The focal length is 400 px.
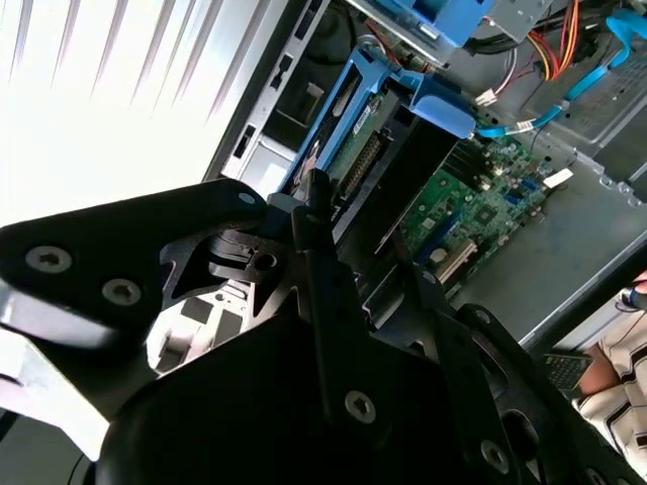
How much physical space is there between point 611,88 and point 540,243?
0.596 feet

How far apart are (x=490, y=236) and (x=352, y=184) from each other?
41.0 centimetres

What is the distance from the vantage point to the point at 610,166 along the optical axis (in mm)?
315

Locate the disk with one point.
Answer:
(357, 153)

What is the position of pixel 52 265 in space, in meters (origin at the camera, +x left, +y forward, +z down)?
(0.046, 0.067, 0.004)

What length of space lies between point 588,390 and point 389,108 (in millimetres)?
970

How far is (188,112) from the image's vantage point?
44.1 centimetres

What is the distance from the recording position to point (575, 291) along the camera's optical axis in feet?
1.183

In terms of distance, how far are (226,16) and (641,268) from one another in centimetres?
44.4

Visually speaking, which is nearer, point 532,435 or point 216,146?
point 532,435

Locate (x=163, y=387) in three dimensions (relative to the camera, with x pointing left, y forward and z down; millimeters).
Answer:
(25, 62, 23)

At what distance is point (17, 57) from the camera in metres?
0.412

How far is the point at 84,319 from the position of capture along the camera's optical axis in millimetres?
63

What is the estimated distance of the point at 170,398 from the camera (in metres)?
0.061

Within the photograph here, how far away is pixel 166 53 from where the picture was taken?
409 millimetres

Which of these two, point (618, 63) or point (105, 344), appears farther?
point (618, 63)

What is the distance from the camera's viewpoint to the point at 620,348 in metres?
0.705
